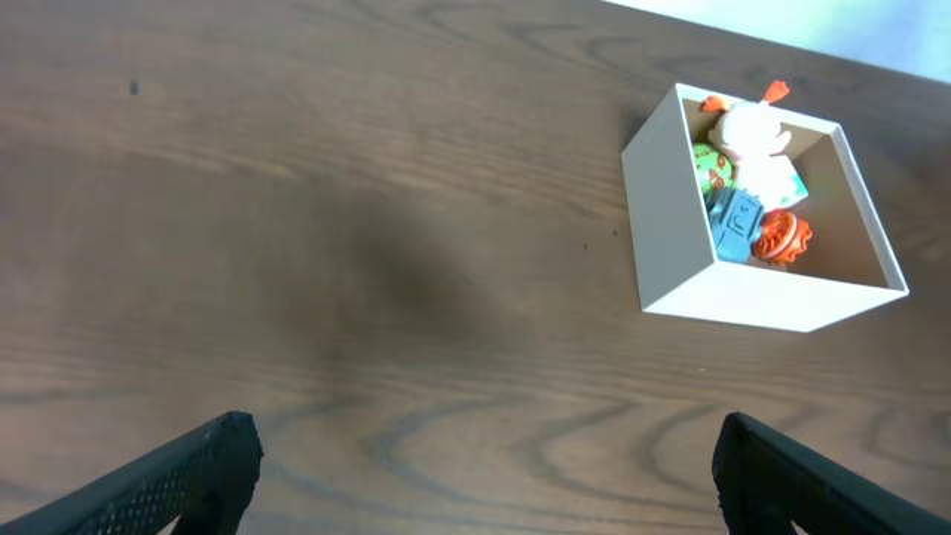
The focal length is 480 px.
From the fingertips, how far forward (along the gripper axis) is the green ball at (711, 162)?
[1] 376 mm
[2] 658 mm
1

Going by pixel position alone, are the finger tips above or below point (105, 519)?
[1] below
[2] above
2

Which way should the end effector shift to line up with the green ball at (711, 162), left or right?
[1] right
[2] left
1

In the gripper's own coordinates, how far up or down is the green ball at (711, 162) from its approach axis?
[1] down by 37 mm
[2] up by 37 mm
1

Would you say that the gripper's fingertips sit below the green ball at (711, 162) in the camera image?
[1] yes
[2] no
1

